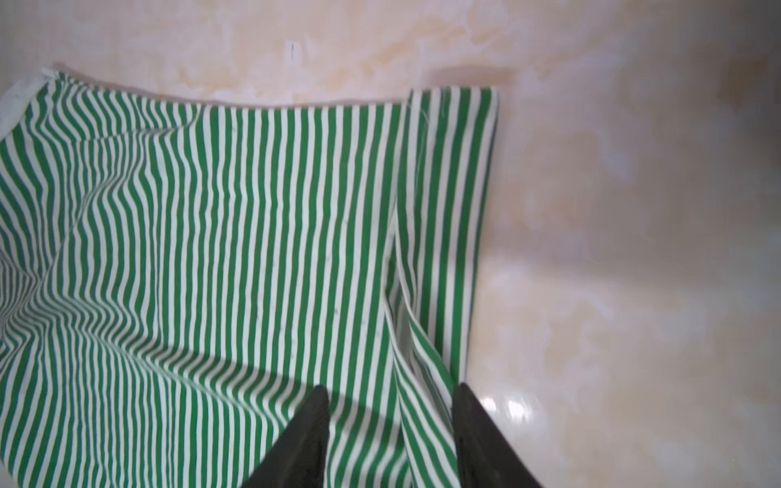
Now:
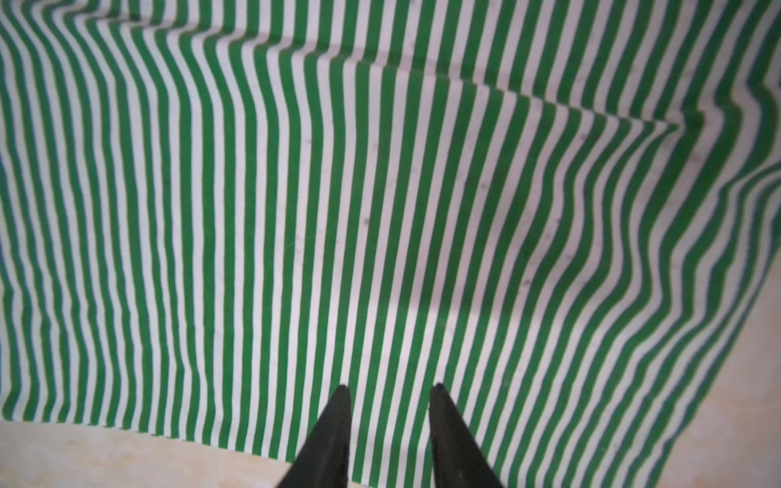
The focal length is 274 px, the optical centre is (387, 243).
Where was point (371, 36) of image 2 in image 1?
[350, 267]
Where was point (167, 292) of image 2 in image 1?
[232, 420]
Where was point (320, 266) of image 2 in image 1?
hidden
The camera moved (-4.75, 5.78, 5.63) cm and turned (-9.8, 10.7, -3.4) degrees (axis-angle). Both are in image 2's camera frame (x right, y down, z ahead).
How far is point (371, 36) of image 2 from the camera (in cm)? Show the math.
Match in image 1: (350, 267)
Lens distortion: small, but non-square pixels can throw off triangulation
Depth by eye ≈ 10.5 cm
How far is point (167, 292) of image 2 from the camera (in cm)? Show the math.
Match in image 1: (232, 420)
Lens distortion: small, but non-square pixels can throw off triangulation
Depth by eye ≈ 13.8 cm
